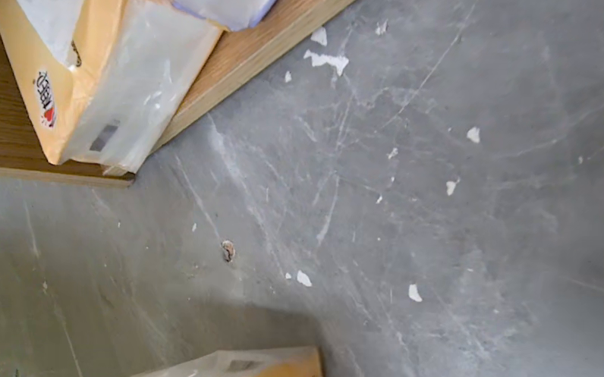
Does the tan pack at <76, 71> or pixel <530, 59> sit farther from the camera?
the tan pack at <76, 71>
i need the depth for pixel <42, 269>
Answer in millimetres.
390 millimetres
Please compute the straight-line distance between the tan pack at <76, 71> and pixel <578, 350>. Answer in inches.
8 inches
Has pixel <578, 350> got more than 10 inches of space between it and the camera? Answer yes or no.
no
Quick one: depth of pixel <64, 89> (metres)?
0.23 metres
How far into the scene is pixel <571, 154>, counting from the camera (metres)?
0.16 metres
